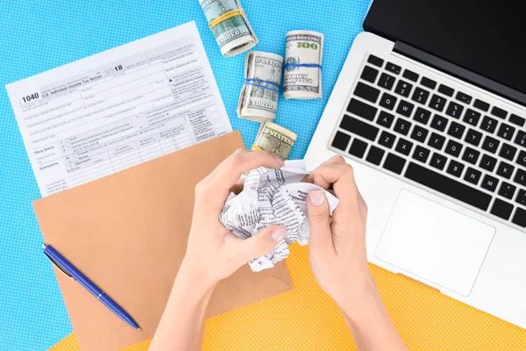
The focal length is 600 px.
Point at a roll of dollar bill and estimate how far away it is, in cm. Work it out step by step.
Position in the image: (260, 86)
Edge pixels: (255, 120), (266, 53)
Span in pixels = sqrt((266 - 255)^2 + (120 - 53)^2) = 68 px
Actual span: about 7.1 cm
Distance from the camera = focal length * actual span / span in pixels = 600 * 7.1 / 68 = 62.6 cm
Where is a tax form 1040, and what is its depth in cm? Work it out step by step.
Position in the image: (118, 108)
Edge pixels: (24, 141), (213, 76)
Span in pixels = sqrt((213 - 24)^2 + (141 - 76)^2) = 200 px
Actual span: about 21.1 cm
Distance from the camera = focal length * actual span / span in pixels = 600 * 21.1 / 200 = 63.3 cm
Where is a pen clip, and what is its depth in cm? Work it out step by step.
Position in the image: (57, 264)
Edge pixels: (42, 245), (73, 279)
Span in pixels = sqrt((73 - 42)^2 + (279 - 245)^2) = 46 px
Actual span: about 4.7 cm
Distance from the camera = focal length * actual span / span in pixels = 600 * 4.7 / 46 = 61.3 cm
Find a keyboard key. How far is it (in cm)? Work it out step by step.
Position in the image: (448, 186)
Edge pixels: (407, 169), (488, 204)
Span in pixels = sqrt((488 - 407)^2 + (204 - 169)^2) = 88 px
Actual span: about 8.9 cm
Distance from the camera = focal length * actual span / span in pixels = 600 * 8.9 / 88 = 60.7 cm
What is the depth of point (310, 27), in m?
0.646
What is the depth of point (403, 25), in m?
0.601
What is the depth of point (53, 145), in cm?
63.0
